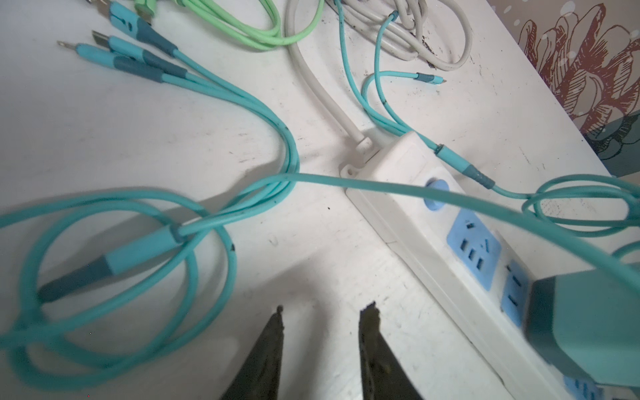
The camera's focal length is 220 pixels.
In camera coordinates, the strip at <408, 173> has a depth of 12 cm.
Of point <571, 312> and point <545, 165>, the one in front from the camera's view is point <571, 312>.
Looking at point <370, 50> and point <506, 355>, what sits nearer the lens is point <506, 355>.
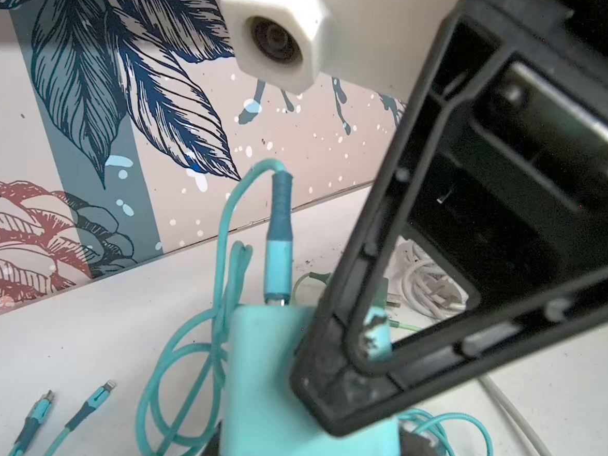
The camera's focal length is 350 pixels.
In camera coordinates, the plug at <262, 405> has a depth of 8 cm.
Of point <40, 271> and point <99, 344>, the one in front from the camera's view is point <99, 344>.
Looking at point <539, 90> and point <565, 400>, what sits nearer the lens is point <539, 90>.
